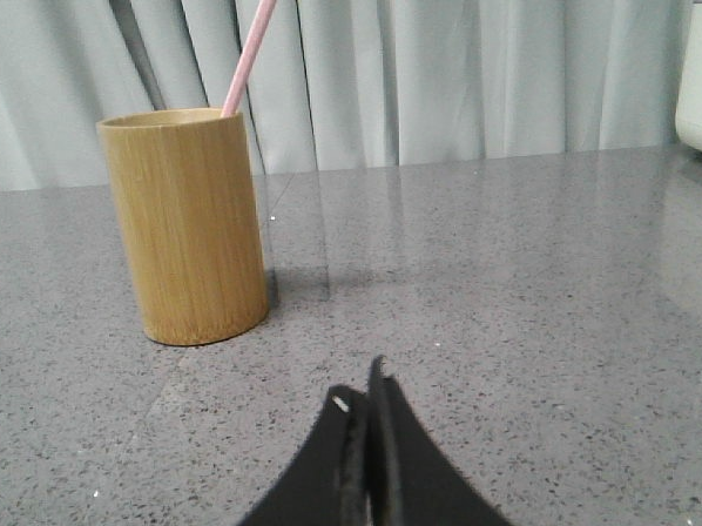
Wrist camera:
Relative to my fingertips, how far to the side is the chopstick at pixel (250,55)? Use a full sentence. The left-right offset of the chopstick at pixel (250,55) with respect to the end effector is 6.2 cm left.
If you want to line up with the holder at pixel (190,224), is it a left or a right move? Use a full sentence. To center on the holder at pixel (190,224), the arm must translate left.
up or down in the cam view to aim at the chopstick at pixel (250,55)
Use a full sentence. To face the chopstick at pixel (250,55) head-on, the arm should shift in its camera frame up.
